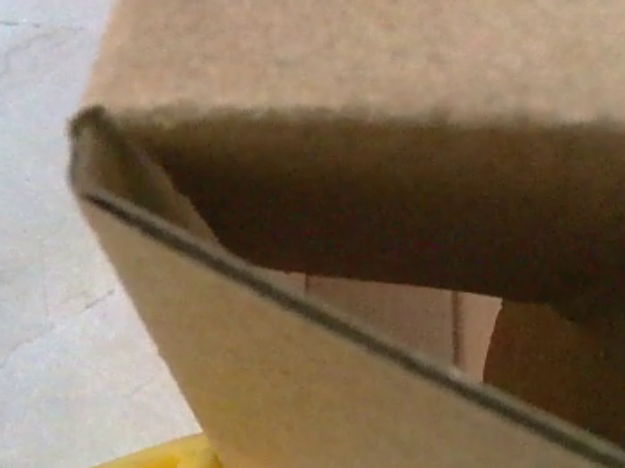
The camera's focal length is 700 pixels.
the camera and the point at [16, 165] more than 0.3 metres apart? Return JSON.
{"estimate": false}
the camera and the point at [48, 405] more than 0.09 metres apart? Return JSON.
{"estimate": true}
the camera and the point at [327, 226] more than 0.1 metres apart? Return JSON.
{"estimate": false}
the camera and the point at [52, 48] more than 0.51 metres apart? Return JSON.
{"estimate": false}
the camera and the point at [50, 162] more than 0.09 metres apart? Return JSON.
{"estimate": true}
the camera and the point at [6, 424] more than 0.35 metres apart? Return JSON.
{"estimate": false}
